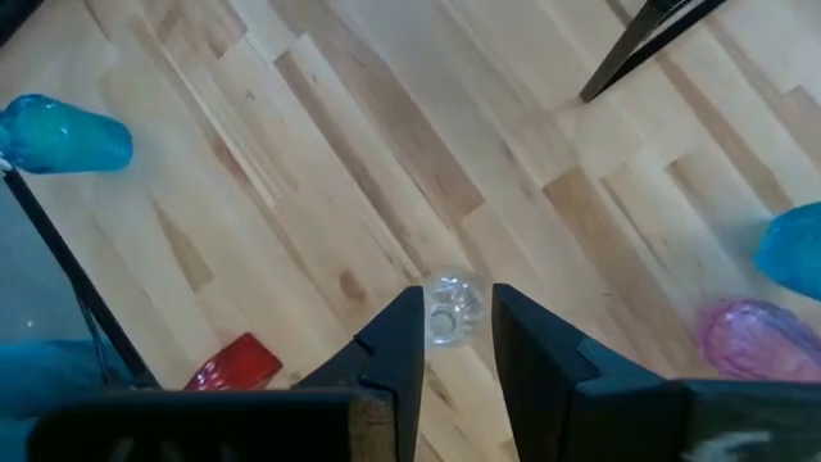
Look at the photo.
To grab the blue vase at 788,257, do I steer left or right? Right
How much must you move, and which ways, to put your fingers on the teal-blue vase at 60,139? Left: 0.331 meters; up: 0.004 meters; forward: 0.278 meters
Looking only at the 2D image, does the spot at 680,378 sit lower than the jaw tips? Yes
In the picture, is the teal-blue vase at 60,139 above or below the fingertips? Above
